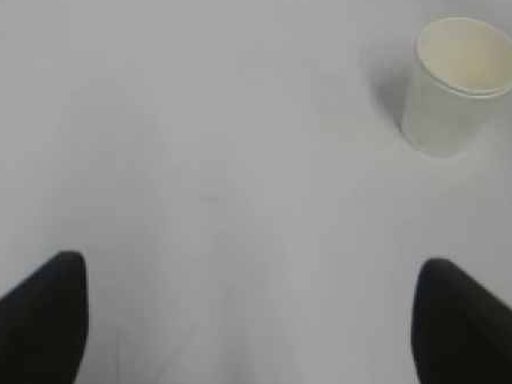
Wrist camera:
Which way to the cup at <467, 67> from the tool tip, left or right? Should be right.
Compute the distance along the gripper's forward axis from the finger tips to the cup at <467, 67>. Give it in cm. About 28.7 cm, forward only.
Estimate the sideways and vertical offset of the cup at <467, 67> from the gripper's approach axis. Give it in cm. The gripper should go 15.1 cm right and 2.8 cm down.
